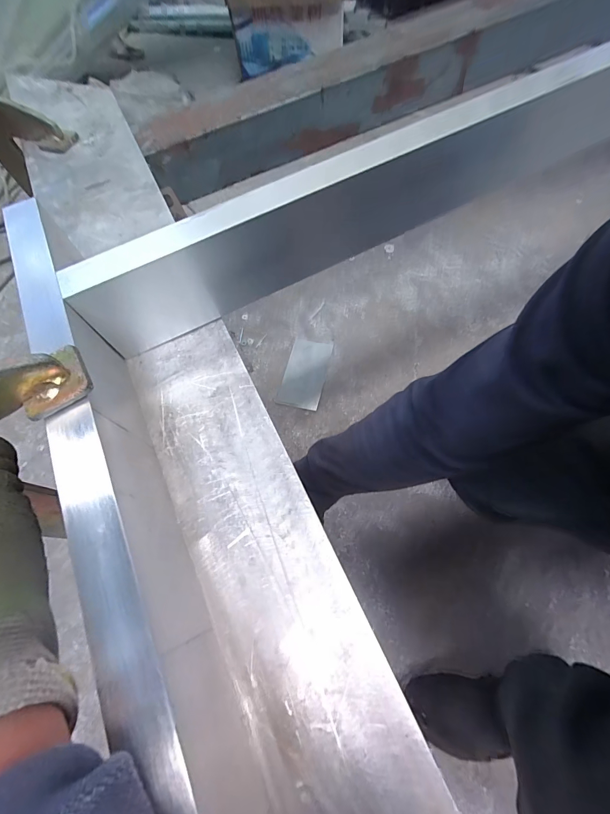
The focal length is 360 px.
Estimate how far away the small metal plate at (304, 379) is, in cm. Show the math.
Opposite edges: (313, 341), (295, 408)
Physical span ≈ 16.8 cm
Span in pixels = √((313 − 295)² + (408 − 341)²) = 69 px
Depth = focal length × physical span / span in pixels = 360 × 16.8 / 69 = 87.7 cm
